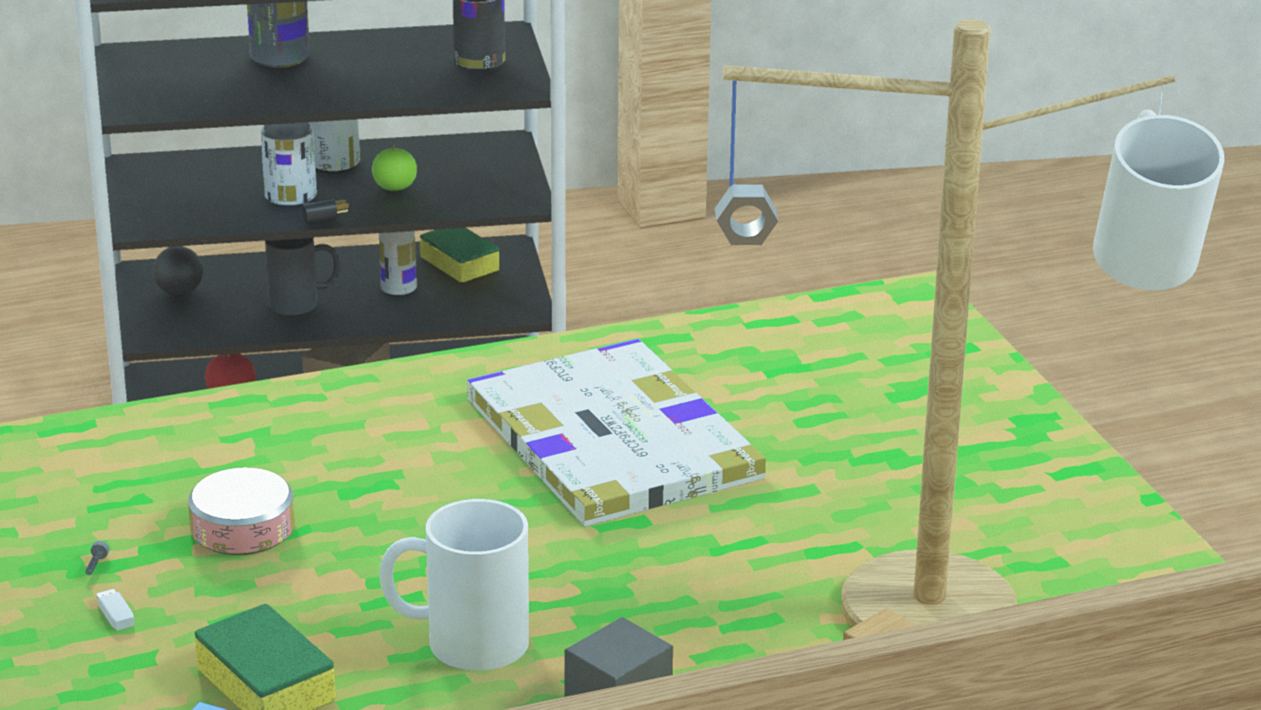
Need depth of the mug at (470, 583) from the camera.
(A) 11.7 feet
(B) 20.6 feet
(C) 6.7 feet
C
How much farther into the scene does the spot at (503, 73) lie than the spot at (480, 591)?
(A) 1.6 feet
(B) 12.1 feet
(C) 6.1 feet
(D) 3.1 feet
C
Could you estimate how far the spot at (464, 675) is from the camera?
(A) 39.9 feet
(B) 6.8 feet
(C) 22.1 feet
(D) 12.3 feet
B
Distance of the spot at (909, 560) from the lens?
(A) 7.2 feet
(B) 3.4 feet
A
